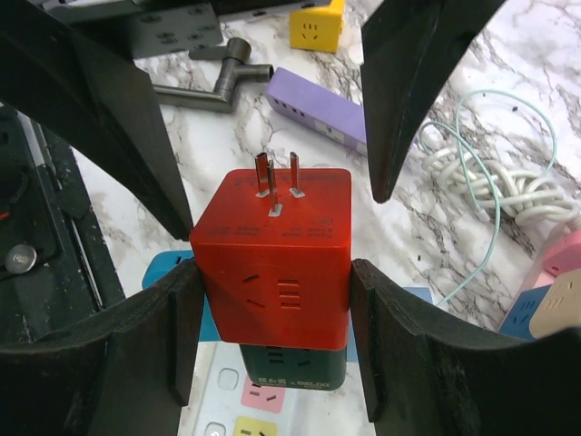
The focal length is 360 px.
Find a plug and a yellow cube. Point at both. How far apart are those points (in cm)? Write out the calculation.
Plug: pixel (270, 242), depth ≈ 12.5 cm
Yellow cube: pixel (315, 26), depth ≈ 40.2 cm
Offset in the image plane ≈ 23.0 cm
Depth offset = 40.2 − 12.5 = 27.7 cm
Total distance = √(offset in the image plane² + depth offset²) = √(23.0² + 27.7²) = 36.0 cm
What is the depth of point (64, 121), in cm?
10.0
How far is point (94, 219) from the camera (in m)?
0.37
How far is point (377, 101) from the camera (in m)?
0.14
